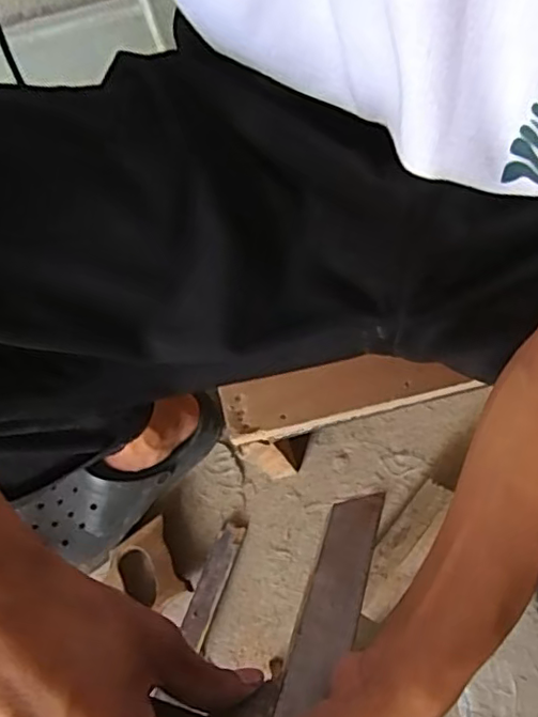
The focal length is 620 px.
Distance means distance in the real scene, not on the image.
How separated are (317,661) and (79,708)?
0.402ft

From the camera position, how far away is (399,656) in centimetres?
24.5

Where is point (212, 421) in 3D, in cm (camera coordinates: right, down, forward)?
(-6.0, 8.4, 74.1)

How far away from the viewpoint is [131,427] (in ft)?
2.073

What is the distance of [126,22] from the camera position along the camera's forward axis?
0.853 m

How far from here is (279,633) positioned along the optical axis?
0.683 m

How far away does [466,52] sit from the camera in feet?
0.919

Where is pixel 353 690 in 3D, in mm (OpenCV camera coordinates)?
(36, 147, 245)

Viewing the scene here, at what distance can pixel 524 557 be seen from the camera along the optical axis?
0.253 m

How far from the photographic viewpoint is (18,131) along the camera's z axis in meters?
0.404

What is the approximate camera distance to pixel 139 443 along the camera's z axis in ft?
2.128

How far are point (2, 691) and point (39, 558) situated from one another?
0.050 m

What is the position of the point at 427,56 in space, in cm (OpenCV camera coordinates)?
(6.6, -11.3, 27.2)

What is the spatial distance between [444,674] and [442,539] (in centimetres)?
7.0

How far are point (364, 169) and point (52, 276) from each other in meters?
0.187

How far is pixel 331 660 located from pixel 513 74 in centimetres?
28.0

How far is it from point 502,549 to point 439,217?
0.210m

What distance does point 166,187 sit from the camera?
416 millimetres
